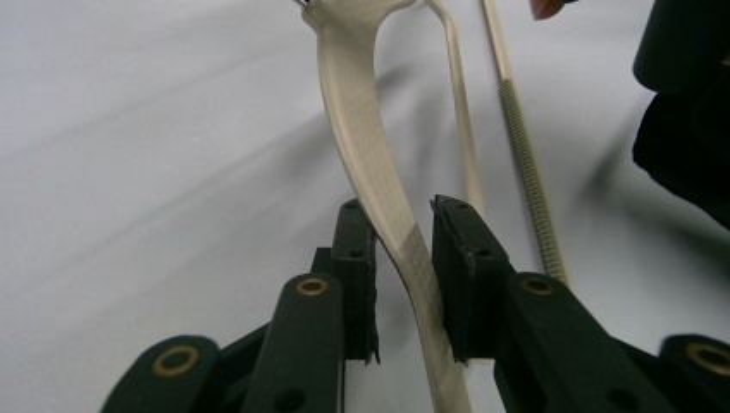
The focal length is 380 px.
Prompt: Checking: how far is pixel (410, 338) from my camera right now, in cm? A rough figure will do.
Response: 12 cm

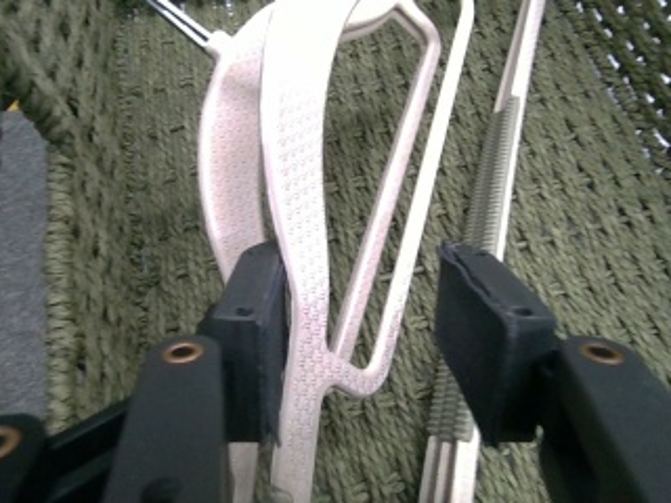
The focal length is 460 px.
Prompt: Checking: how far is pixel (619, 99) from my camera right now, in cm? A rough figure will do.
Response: 24 cm

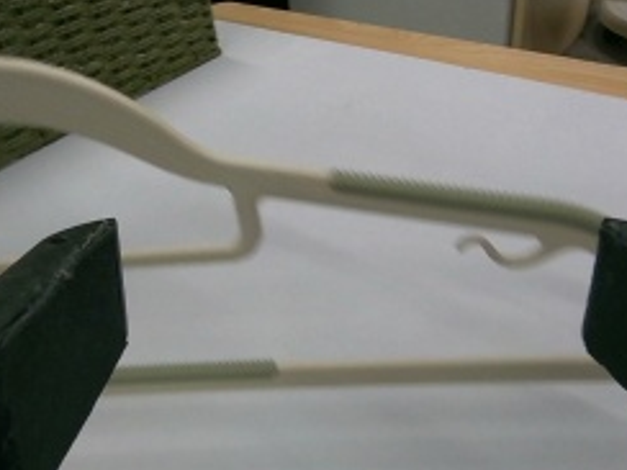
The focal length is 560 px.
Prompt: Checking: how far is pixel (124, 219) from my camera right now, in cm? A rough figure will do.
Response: 34 cm

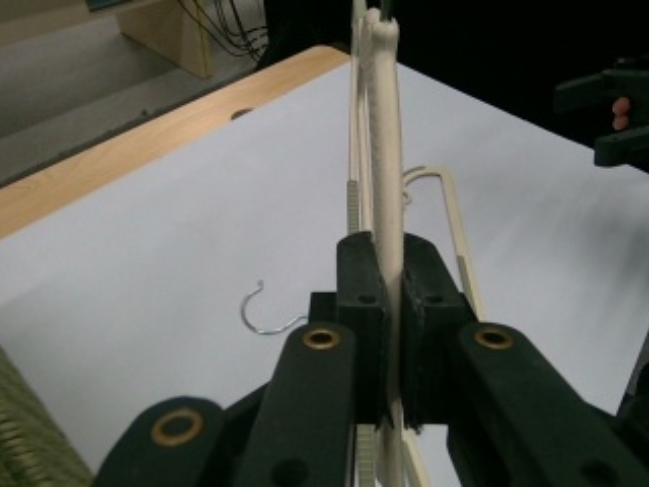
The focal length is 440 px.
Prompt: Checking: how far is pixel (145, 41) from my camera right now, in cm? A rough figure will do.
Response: 190 cm

